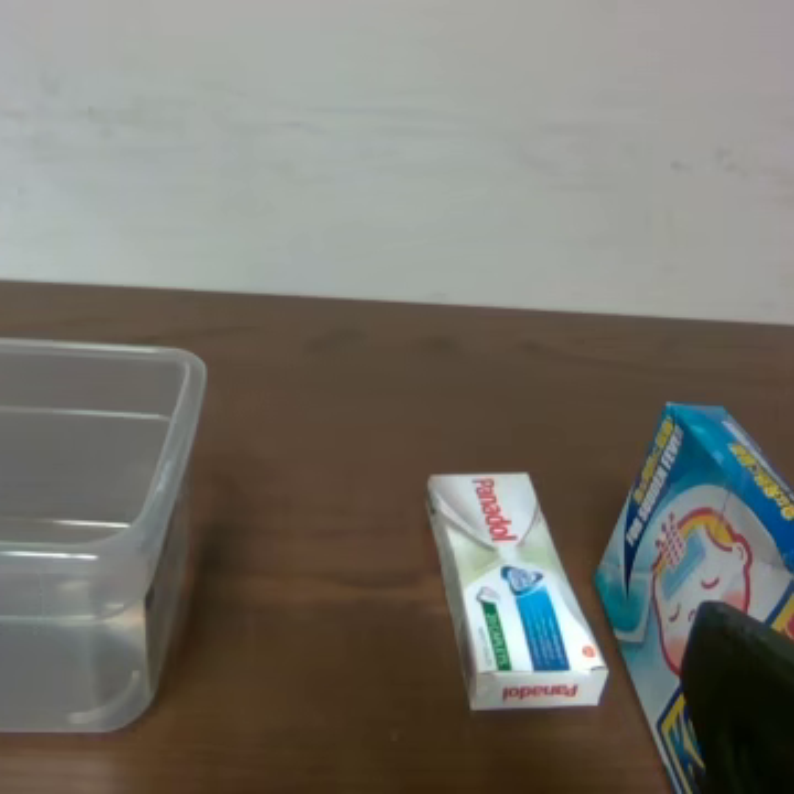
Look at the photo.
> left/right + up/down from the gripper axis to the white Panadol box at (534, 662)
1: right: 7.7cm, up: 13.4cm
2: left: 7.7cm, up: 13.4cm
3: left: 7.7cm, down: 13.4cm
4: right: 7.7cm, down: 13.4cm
4: right: 7.7cm, down: 13.4cm
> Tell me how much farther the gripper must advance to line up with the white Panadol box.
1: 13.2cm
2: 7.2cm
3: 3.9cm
1: 13.2cm
